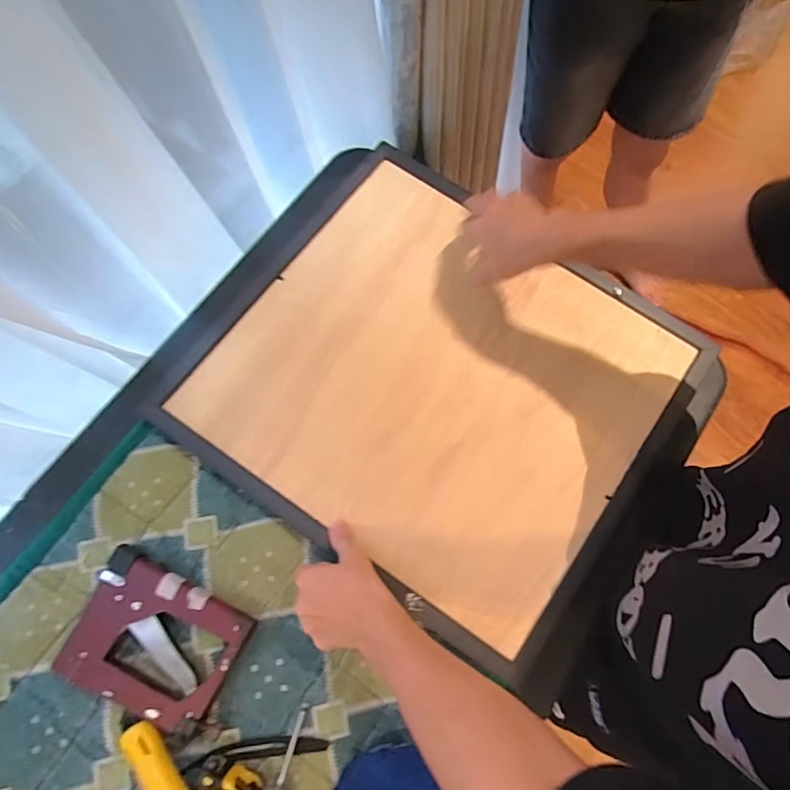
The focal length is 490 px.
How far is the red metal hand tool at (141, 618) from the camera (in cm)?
48.6
